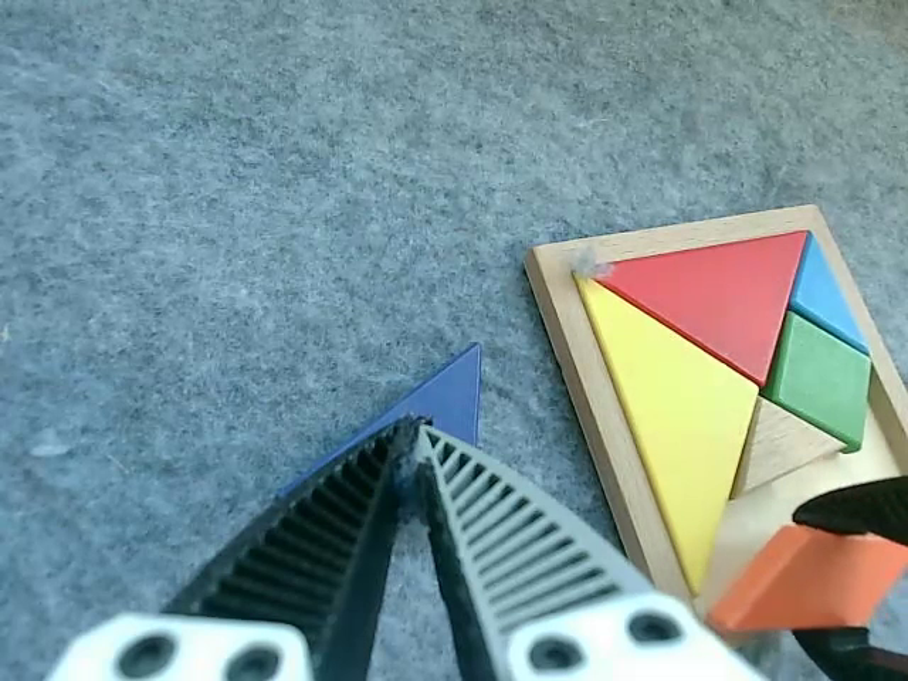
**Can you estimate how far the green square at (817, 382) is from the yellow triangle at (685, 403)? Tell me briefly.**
Somewhere around 4.7 cm.

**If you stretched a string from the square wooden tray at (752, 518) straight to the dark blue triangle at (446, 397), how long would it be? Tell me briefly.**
roughly 9.3 cm

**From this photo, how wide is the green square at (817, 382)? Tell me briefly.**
Probably around 3.4 cm.

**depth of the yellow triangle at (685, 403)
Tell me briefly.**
Estimated at 18.1 cm.

